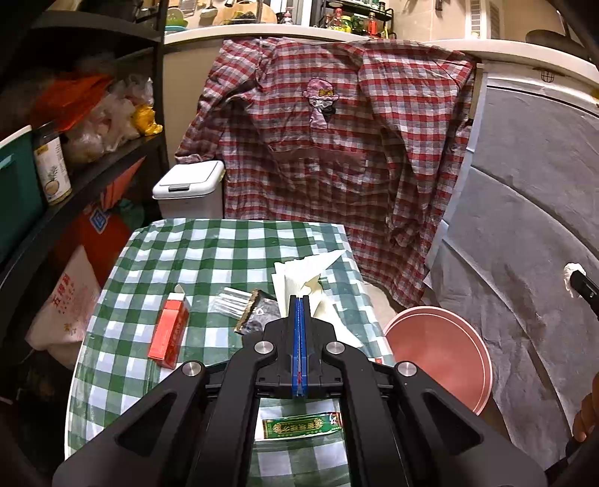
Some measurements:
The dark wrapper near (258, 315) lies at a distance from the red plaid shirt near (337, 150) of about 49.9 centimetres.
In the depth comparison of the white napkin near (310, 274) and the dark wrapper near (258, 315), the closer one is the white napkin.
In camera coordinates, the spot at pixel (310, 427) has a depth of 19.4 centimetres.
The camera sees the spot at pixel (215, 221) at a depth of 47.6 centimetres.
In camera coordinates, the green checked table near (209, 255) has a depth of 40.3 centimetres.
